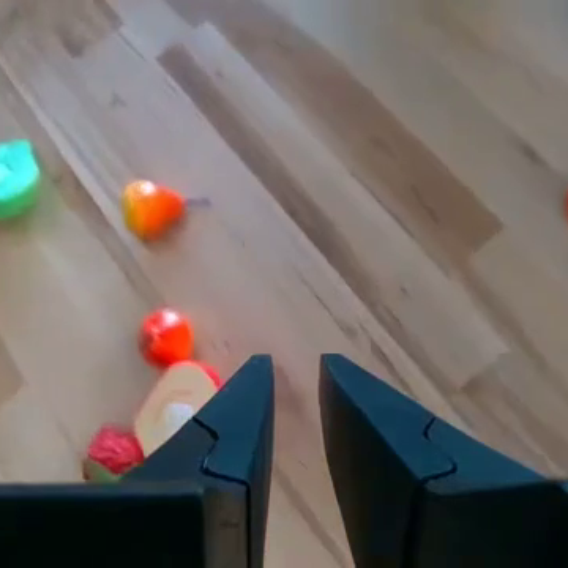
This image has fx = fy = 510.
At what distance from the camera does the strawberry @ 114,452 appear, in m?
About 0.252 meters.
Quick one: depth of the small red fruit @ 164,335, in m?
Around 0.266 meters.
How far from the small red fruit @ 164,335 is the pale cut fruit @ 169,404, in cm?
Roughly 3.6 centimeters in a straight line.
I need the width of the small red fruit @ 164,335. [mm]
29 millimeters wide.
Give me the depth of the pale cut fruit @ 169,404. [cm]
Roughly 25.1 centimeters.
